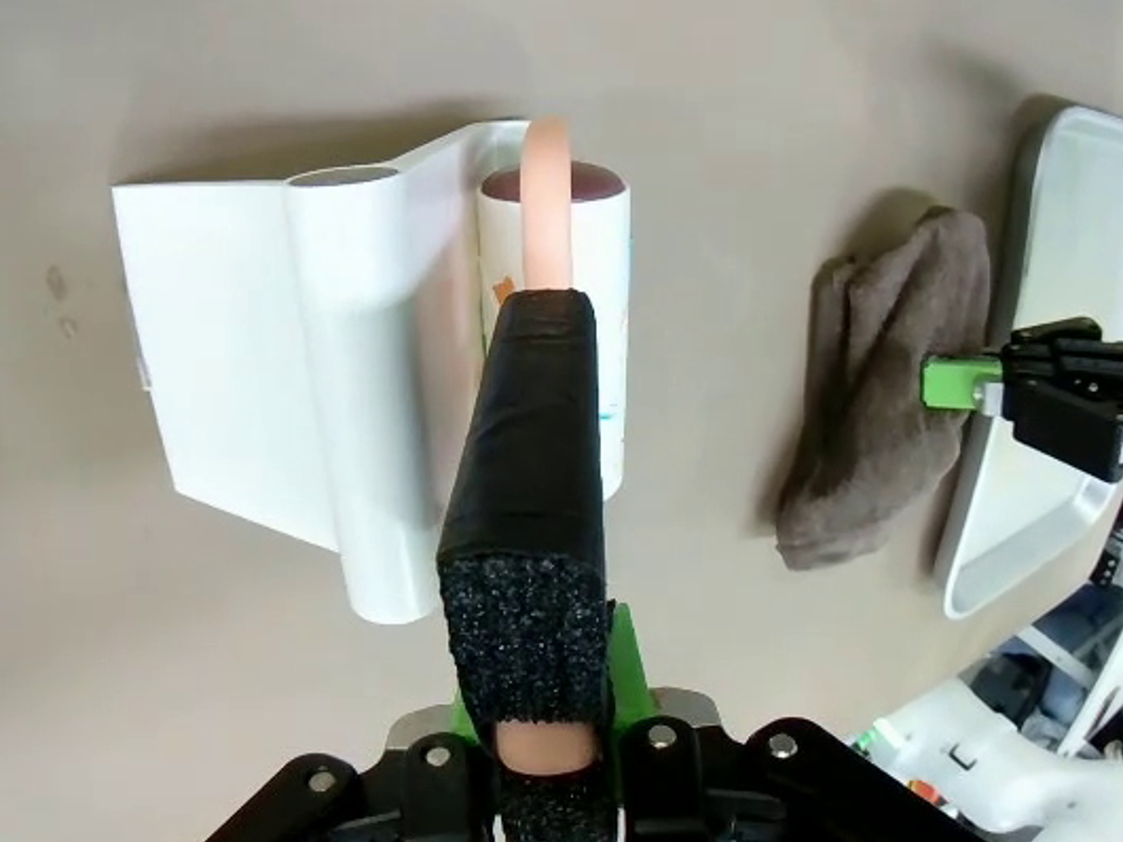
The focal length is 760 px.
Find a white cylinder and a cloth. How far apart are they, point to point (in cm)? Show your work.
White cylinder: pixel (347, 223), depth ≈ 13.5 cm
Cloth: pixel (901, 307), depth ≈ 31.4 cm
Gap across the image ≈ 19.8 cm
Depth gap = 31.4 - 13.5 = 17.9 cm
Total distance = √(gap across the image² + depth gap²) = √(19.8² + 17.9²) = 26.7 cm
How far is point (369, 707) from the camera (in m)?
0.32
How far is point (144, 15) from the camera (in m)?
0.17
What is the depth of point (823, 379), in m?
0.35
